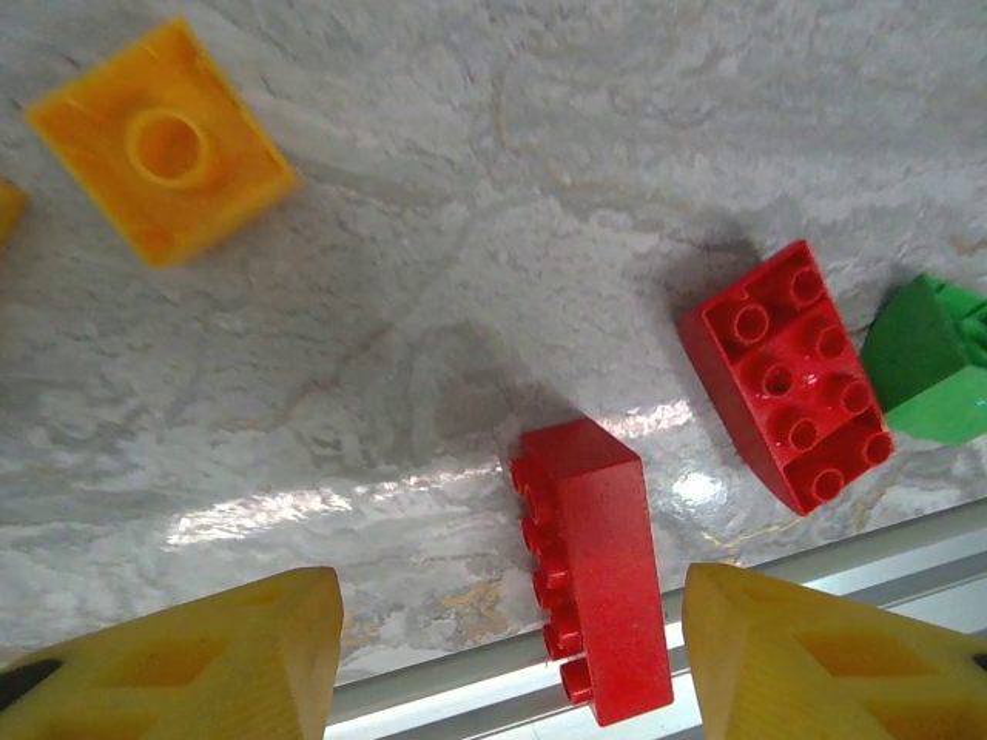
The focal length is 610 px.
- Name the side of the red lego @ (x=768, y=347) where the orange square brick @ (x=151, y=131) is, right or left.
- Left.
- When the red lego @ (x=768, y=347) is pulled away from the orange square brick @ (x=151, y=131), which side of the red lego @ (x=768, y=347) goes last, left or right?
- Left.
